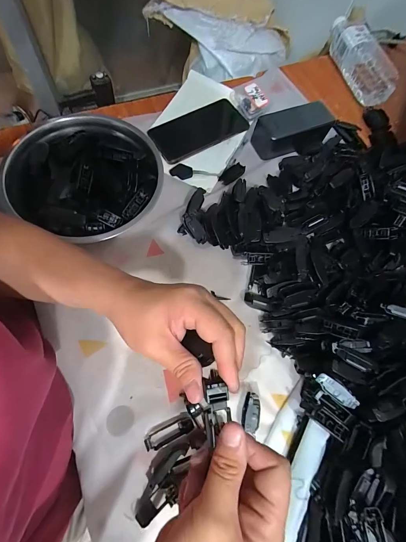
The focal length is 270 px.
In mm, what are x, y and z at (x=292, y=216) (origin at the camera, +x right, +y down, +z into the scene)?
(138, -84, 419)

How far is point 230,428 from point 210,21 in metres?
1.115

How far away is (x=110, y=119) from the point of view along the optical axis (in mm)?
390

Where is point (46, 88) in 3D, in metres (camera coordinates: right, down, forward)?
(-0.613, -0.710, 1.050)

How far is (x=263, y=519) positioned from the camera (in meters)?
0.154

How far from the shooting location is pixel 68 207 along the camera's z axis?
13.04 inches

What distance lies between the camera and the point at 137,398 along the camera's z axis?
32.1 centimetres

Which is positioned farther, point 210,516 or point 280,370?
point 280,370

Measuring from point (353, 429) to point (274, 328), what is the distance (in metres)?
0.136

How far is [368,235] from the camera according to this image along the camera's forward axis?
399mm

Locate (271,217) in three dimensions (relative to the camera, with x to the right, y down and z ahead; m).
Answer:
(0.105, -0.083, 0.418)

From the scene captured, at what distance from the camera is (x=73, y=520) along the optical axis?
0.328 m

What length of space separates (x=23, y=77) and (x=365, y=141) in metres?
1.246

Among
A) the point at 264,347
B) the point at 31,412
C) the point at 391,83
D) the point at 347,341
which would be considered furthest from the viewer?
the point at 391,83

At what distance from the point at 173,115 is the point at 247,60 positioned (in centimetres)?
66.6

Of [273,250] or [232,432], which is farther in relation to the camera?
[273,250]

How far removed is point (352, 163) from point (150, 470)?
515 millimetres

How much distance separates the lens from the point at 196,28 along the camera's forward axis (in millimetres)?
894

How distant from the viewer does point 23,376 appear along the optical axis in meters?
0.199

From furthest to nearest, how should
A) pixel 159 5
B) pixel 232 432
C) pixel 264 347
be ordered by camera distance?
pixel 159 5, pixel 264 347, pixel 232 432

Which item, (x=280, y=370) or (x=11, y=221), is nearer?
(x=11, y=221)

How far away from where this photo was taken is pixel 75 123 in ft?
1.271

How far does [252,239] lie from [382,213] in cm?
19.5
